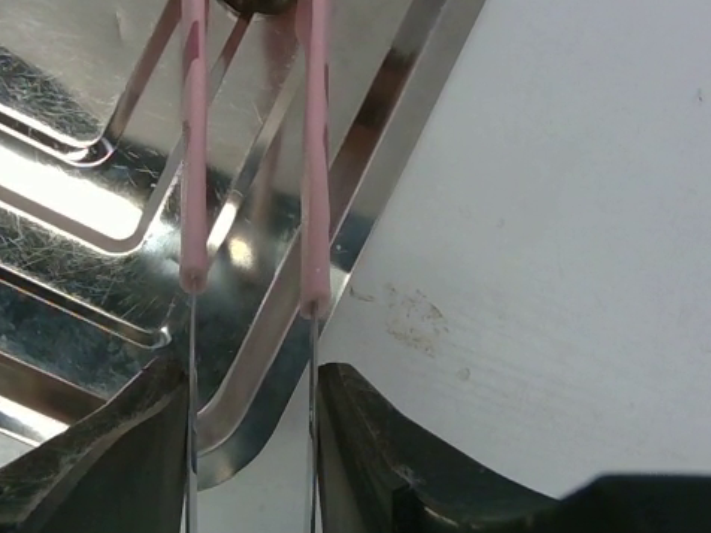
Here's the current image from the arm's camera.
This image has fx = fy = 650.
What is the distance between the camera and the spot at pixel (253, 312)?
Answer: Its depth is about 214 millimeters.
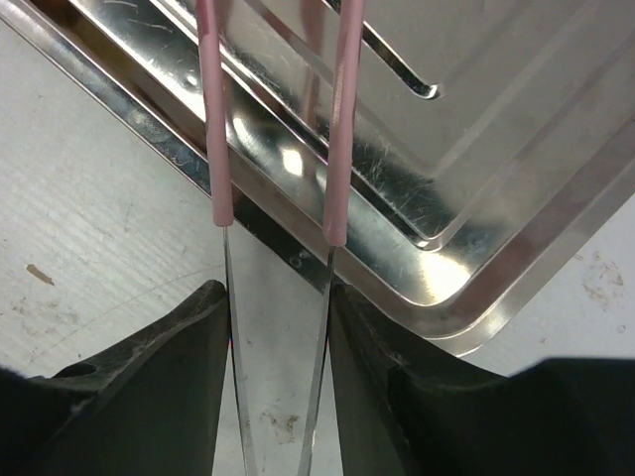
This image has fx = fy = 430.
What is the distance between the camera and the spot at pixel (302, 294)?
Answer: Its depth is about 185 millimeters.
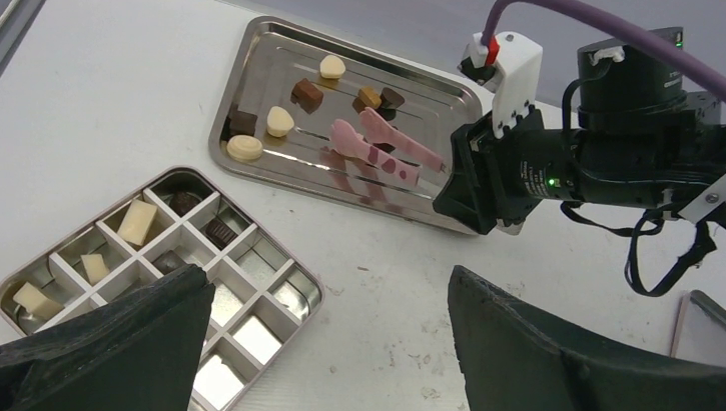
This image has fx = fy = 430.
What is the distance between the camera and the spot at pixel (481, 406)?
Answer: Its depth is about 112 millimeters.
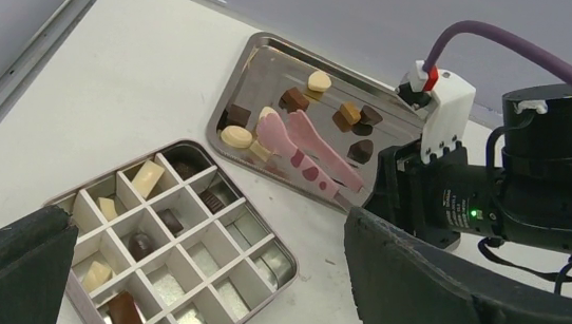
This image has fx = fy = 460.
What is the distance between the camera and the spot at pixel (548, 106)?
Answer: Its depth is about 315 millimeters.
